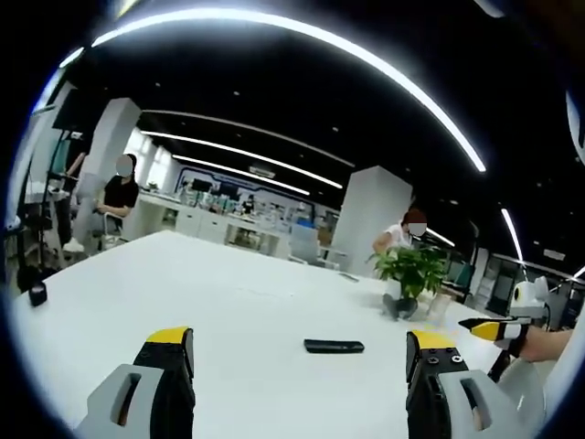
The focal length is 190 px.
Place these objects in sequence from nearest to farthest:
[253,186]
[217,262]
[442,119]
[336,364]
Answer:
[336,364] < [217,262] < [442,119] < [253,186]

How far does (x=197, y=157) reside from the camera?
4.190 metres

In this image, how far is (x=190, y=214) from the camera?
87.90 inches

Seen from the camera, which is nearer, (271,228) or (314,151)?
(271,228)

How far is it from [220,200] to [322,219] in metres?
2.488

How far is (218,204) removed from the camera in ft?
14.052

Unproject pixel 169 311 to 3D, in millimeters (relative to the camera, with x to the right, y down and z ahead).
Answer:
(-284, 163, 320)

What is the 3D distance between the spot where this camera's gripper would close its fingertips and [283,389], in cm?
22.3

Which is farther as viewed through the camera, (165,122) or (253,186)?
(253,186)

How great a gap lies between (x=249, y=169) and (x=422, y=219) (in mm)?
4032

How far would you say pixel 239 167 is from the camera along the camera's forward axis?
450.5 cm

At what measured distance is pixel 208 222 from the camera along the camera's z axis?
7.602ft

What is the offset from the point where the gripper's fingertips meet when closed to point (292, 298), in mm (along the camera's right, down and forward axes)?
(-32, 167, 515)

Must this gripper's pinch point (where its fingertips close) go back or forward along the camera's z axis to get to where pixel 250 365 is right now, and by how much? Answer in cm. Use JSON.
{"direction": "forward", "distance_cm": 14.6}

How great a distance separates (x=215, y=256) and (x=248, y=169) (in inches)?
164.24

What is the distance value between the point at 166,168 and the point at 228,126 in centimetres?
226.4

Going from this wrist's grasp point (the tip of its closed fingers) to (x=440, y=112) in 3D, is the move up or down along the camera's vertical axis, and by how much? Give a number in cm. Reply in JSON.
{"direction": "up", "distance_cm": 128.5}

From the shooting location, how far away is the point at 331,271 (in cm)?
129.1

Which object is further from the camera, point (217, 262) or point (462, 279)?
point (462, 279)

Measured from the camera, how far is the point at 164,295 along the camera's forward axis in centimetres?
36.3

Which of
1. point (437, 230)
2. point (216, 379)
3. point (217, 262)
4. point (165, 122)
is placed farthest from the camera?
point (437, 230)

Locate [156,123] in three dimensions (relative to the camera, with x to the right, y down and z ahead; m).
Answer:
(-2.999, -2.295, 2.636)

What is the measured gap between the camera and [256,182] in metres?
4.538

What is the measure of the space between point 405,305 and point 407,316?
0.161 feet

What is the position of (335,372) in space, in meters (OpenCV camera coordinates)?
(0.066, 0.267, 0.303)

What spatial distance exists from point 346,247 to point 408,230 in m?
1.637

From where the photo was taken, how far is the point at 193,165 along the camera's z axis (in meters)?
4.187
